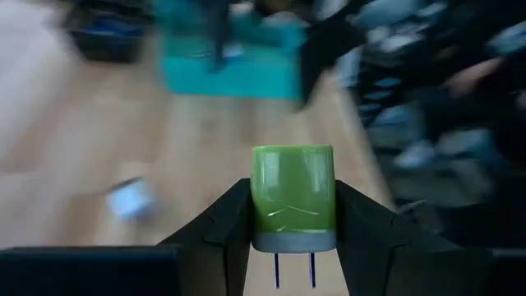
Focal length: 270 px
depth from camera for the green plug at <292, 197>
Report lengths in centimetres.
8.7 centimetres
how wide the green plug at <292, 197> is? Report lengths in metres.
0.028 metres
